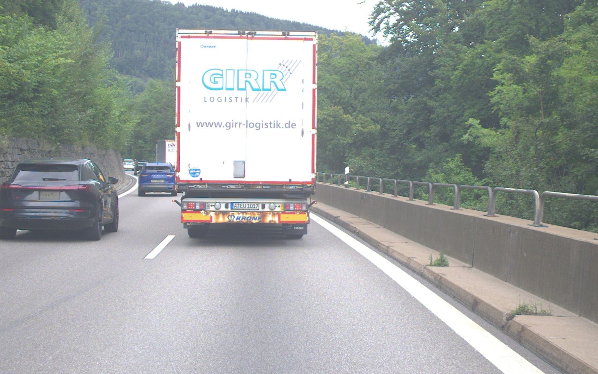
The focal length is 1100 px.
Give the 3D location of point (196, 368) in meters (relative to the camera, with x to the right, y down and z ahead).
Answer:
(-0.78, 1.37, 8.38)

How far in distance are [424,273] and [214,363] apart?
7.61 m

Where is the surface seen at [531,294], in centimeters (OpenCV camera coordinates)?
(257, 118, 1220)

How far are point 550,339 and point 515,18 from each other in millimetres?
45649

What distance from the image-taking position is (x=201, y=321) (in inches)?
424

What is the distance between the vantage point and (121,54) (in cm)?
4985

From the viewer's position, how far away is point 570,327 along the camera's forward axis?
9.74 meters

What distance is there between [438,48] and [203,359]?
50161 mm

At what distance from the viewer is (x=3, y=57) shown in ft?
94.4

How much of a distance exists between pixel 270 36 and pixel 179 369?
1154cm

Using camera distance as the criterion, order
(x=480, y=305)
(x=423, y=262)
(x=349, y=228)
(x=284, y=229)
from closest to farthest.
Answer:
(x=480, y=305) < (x=423, y=262) < (x=284, y=229) < (x=349, y=228)

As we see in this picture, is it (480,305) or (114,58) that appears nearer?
(480,305)

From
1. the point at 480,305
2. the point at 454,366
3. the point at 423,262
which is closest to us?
the point at 454,366

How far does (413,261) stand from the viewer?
1691cm

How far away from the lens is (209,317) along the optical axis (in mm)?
11141

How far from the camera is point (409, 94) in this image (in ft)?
199

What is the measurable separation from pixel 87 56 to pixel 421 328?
33.6 metres

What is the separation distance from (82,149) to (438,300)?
34.2 meters

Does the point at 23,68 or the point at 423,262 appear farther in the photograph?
the point at 23,68

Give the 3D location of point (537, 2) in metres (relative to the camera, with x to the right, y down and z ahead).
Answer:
(10.73, -8.23, 49.62)

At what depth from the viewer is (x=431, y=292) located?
13502 mm

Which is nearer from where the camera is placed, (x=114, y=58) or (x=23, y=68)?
(x=23, y=68)

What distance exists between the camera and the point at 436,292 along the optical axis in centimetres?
1345
